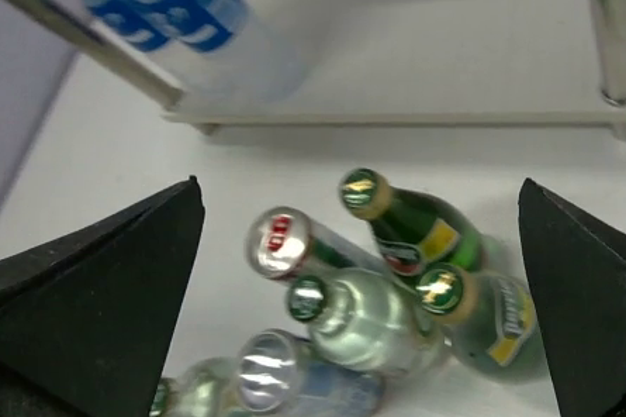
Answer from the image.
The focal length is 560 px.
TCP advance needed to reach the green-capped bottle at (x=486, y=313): 1.2 in.
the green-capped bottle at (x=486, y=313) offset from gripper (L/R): Right by 2.5 in.
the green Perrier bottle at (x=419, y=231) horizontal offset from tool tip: Right by 1.2 in.
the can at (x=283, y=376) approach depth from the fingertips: 0.7 in.
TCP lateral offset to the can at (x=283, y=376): Left by 2.1 in.
